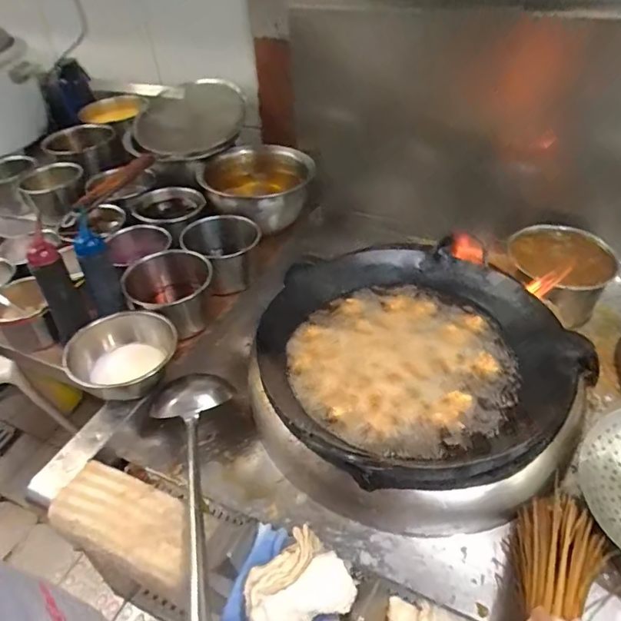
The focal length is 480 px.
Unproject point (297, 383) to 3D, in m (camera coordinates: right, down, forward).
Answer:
(-0.019, 0.106, 0.707)

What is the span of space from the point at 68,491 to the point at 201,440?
0.663 feet

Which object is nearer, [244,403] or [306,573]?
[306,573]

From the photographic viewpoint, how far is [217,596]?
558 millimetres

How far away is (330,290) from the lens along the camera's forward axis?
0.87 meters

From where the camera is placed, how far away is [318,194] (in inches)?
49.03

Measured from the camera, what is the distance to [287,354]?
29.61 inches

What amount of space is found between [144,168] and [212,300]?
35.0 centimetres

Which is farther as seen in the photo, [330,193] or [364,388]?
[330,193]

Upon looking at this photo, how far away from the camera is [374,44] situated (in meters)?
1.01

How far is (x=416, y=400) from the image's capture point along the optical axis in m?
0.69

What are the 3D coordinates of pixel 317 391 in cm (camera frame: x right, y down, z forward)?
(1.0, 11.6, 68.7)

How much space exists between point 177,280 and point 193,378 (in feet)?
0.83

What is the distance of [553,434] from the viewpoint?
0.67 m

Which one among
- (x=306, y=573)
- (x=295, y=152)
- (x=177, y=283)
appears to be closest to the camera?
(x=306, y=573)

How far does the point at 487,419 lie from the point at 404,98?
794 millimetres

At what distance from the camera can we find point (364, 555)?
2.127ft

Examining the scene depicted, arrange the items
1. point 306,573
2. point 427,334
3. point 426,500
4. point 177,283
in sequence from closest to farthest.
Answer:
point 306,573 → point 426,500 → point 427,334 → point 177,283

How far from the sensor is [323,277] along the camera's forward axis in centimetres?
86.2

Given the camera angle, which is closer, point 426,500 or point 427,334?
point 426,500

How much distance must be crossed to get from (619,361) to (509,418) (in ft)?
1.07

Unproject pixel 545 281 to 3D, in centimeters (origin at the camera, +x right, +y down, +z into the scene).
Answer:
(37.2, -4.6, 76.4)

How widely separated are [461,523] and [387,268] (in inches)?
17.03
